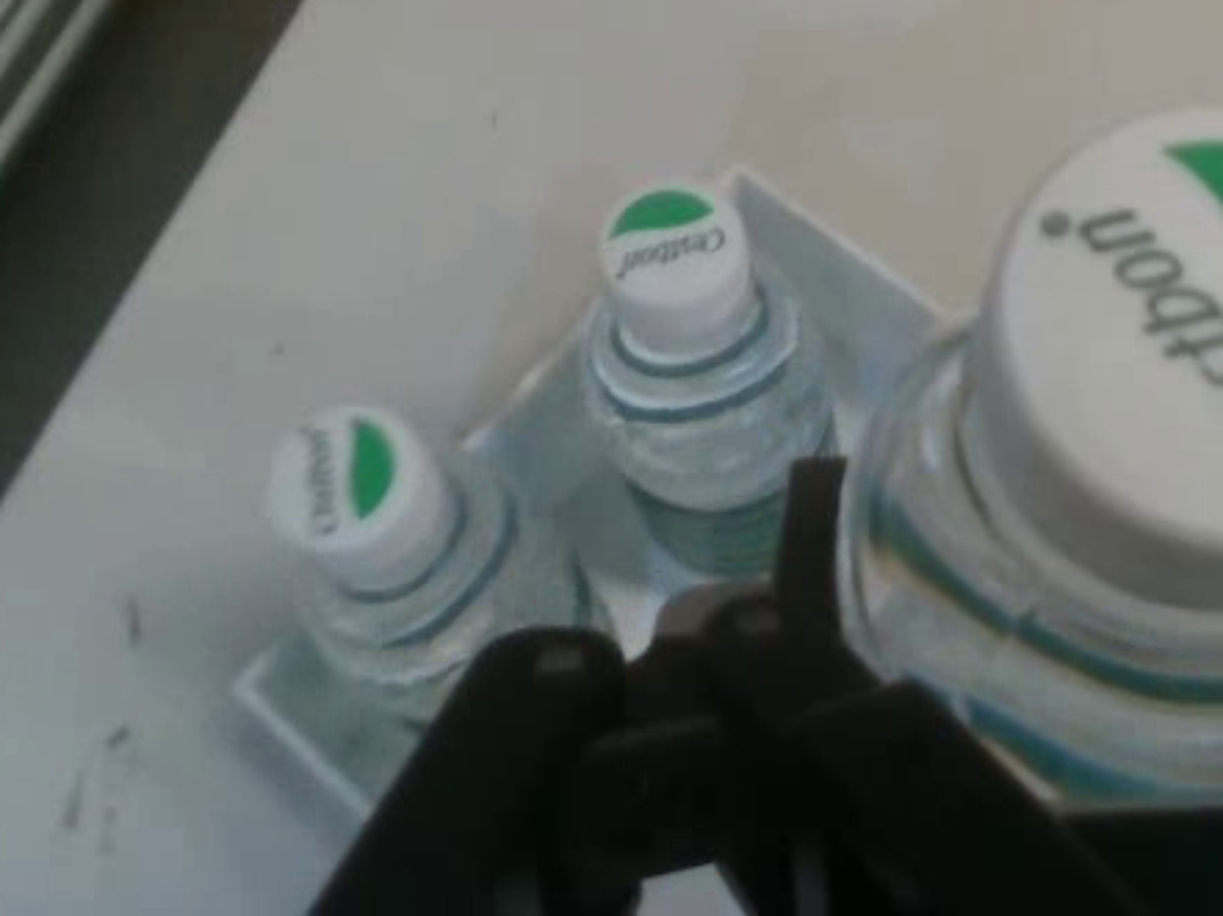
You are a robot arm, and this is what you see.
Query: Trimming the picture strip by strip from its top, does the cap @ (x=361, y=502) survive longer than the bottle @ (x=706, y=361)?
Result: yes
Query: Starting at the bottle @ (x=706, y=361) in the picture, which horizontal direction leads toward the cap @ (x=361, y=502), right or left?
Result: left
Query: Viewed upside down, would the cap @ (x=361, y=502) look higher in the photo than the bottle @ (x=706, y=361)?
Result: yes
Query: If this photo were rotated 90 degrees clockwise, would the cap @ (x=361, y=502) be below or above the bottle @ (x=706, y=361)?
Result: above
